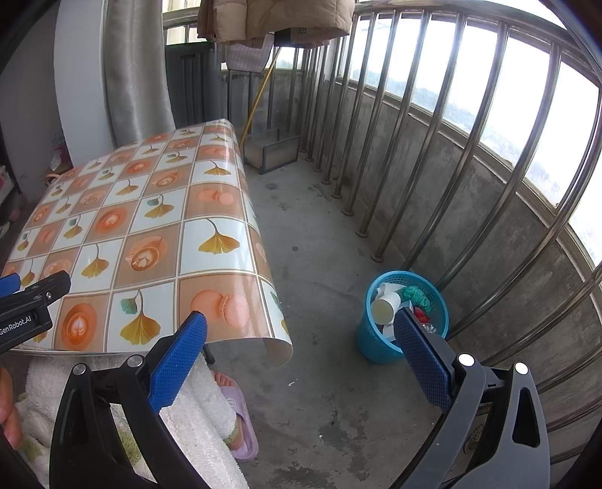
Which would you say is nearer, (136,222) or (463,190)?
(136,222)

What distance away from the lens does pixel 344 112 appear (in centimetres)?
104.0

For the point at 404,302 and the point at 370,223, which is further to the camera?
the point at 370,223

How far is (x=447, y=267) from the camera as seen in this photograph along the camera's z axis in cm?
73.3

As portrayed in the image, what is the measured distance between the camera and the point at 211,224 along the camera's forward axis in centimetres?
30.0

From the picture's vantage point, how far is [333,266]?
0.914 m

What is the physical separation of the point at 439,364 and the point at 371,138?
965 millimetres

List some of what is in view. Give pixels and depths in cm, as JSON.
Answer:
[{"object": "blue plastic trash basket", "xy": [375, 342], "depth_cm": 55.8}, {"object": "paper cup", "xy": [385, 303], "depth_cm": 55.1}, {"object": "metal box", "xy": [270, 150], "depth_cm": 126.9}, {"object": "broom handle", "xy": [260, 94], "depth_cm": 117.0}, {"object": "steel railing", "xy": [402, 116], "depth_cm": 64.0}]

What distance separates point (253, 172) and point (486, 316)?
4.537 feet

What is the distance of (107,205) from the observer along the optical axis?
32.6 cm

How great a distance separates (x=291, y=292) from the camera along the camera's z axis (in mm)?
816

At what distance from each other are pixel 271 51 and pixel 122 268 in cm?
157.0

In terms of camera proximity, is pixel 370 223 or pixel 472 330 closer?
pixel 472 330

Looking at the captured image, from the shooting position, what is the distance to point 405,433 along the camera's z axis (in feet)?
1.584

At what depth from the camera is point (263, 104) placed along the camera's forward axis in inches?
57.53

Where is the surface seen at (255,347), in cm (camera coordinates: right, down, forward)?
(-13.4, 30.6, 66.2)

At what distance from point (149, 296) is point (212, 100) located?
102.3 centimetres

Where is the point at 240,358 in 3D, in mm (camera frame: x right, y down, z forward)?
(-177, 333, 632)
